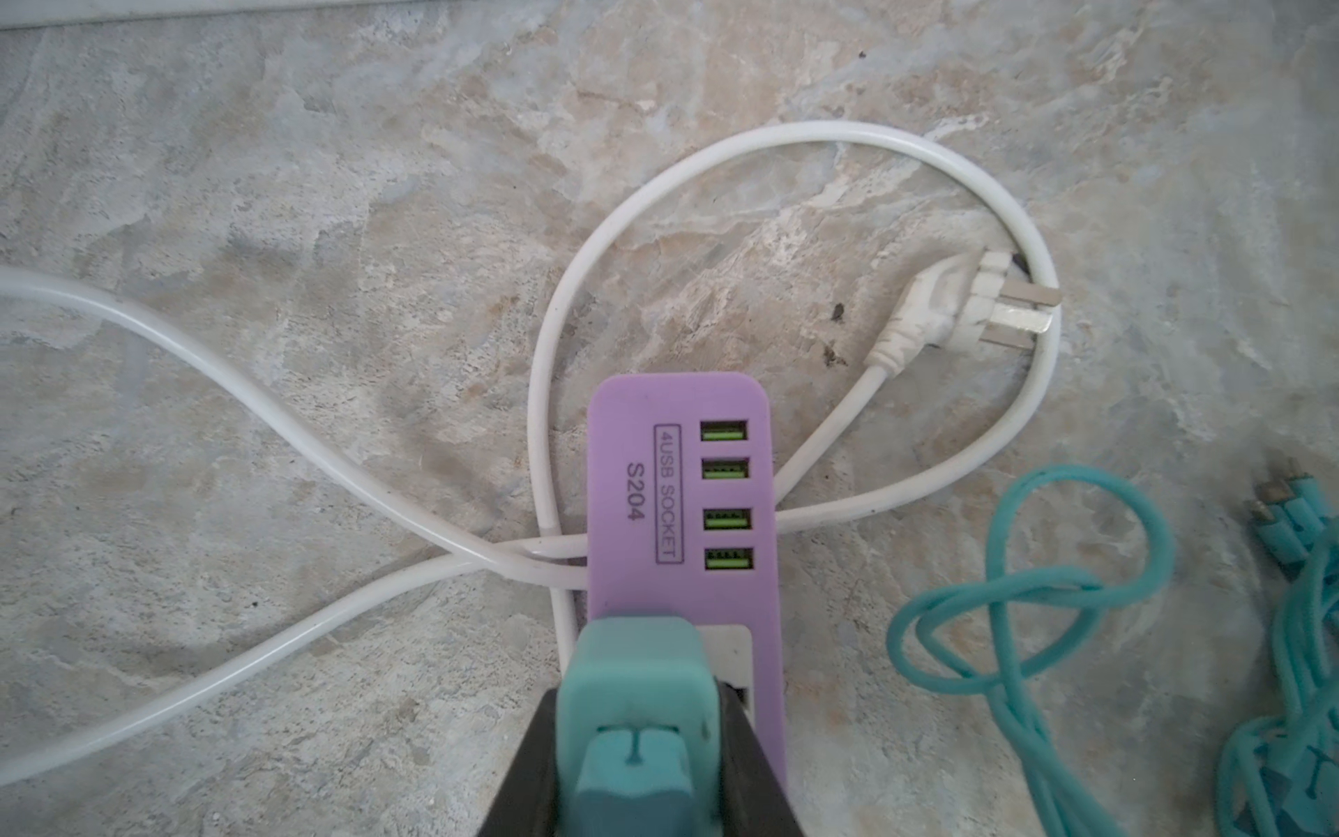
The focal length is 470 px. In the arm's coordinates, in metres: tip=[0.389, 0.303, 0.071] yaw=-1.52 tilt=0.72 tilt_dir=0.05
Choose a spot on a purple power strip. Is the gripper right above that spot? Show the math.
Purple power strip: at (674, 492)
Going straight down, the gripper lands at: (639, 720)
Gap right in the image ≈ 0.008 m
Gap up in the image ≈ 0.046 m
Image right, in the arm's axes = (cos(yaw), sin(yaw)) = (cos(-1.52), sin(-1.52)) = (0.051, -0.999)
Image up, in the arm's axes = (-sin(yaw), cos(yaw)) = (0.999, 0.051)
Move = gap right · image right + gap up · image up = 0.008 · (0.051, -0.999) + 0.046 · (0.999, 0.051) = (0.046, -0.006) m
New position = tip + move = (0.389, 0.303) + (0.046, -0.006) = (0.435, 0.297) m
Distance to move = √(0.046² + (-0.006)²) = 0.046 m
Lined up (within 0.02 m)? 0.046 ≥ 0.02, so no
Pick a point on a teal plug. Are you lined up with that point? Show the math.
Teal plug: at (637, 696)
Going straight down, the gripper lands at: (639, 720)
Gap right in the image ≈ -0.001 m
Gap up in the image ≈ 0.009 m
Image right, in the arm's axes = (cos(yaw), sin(yaw)) = (cos(-1.52), sin(-1.52)) = (0.051, -0.999)
Image up, in the arm's axes = (-sin(yaw), cos(yaw)) = (0.999, 0.051)
Move = gap right · image right + gap up · image up = -0.001 · (0.051, -0.999) + 0.009 · (0.999, 0.051) = (0.009, 0.001) m
New position = tip + move = (0.389, 0.303) + (0.009, 0.001) = (0.398, 0.304) m
Distance to move = √(0.009² + 0.001²) = 0.009 m
Lined up (within 0.02 m)? 0.009 < 0.02, so yes
